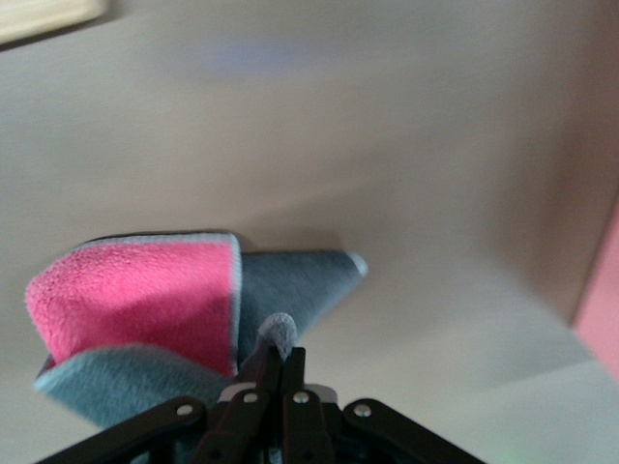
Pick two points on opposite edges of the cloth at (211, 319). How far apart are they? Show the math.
Actual span ≈ 15.3 cm
Endpoints: (43, 339), (332, 306)
Apparent span = √((332 − 43)² + (339 − 306)²) = 291 px
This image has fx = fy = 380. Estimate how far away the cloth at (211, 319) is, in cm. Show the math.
Distance from the camera = focal length × actual span ÷ apparent span = 380 × 15.3 ÷ 291 = 20.0 cm
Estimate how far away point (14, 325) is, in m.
0.202
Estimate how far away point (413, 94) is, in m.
0.180
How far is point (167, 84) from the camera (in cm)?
15.7
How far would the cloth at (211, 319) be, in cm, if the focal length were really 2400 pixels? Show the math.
Distance from the camera = focal length × actual span ÷ apparent span = 2400 × 15.3 ÷ 291 = 126.2 cm
